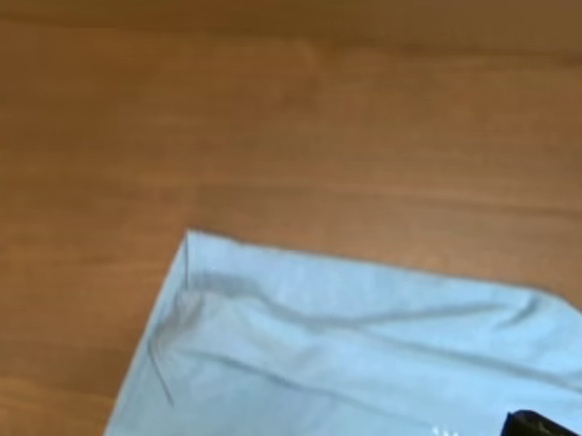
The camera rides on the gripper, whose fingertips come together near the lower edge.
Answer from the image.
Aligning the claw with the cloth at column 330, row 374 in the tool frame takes 3 inches to the right and 10 inches down.
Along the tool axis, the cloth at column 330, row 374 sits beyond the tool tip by 12 inches.
